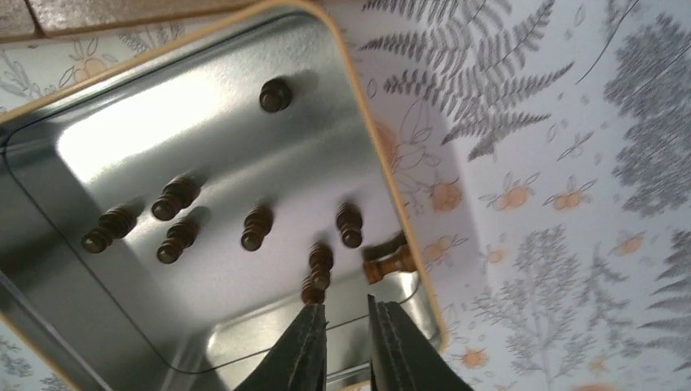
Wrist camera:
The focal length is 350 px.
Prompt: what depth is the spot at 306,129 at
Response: Around 185 millimetres.

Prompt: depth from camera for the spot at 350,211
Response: Around 199 millimetres.

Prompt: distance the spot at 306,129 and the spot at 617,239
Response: Around 214 millimetres.

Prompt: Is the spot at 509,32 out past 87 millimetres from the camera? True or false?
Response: True.

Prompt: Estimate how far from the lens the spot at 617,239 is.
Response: Around 229 millimetres.

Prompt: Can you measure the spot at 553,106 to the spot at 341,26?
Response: Around 124 millimetres.

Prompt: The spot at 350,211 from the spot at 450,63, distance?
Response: Around 94 millimetres.

